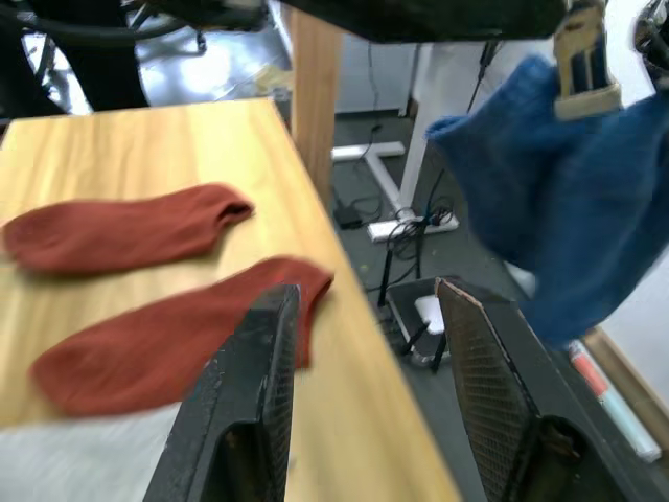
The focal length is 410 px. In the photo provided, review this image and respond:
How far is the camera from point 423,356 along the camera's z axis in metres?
0.934

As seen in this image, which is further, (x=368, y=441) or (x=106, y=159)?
(x=106, y=159)

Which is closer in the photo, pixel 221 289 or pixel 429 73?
pixel 221 289

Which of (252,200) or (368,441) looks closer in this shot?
(368,441)

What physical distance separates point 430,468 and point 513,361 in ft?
0.663

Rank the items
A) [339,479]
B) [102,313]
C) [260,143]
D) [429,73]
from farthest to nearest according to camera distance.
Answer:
[429,73], [260,143], [102,313], [339,479]

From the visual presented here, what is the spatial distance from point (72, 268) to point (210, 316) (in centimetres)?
12.5

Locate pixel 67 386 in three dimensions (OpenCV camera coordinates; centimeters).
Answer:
(-16.3, 8.5, 24.8)

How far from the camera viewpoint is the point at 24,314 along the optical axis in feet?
0.967

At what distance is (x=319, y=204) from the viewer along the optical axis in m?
0.395

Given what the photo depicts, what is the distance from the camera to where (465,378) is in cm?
8.5

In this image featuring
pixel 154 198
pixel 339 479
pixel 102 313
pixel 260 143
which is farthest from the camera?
pixel 260 143

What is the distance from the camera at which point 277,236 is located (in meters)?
0.361

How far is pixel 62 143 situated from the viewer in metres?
0.455

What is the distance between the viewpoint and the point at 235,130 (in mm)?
488

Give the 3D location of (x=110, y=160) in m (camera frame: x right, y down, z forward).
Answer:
(-0.239, -0.094, 0.436)

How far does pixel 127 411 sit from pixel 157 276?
0.373 ft

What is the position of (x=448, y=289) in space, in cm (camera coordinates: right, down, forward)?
(2.7, 1.0, 9.7)

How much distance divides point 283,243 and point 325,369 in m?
0.125

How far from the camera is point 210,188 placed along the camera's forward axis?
0.391 metres

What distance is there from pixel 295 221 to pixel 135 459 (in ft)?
0.726

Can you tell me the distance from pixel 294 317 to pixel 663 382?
3.520 ft

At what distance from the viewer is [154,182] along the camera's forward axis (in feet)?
1.351
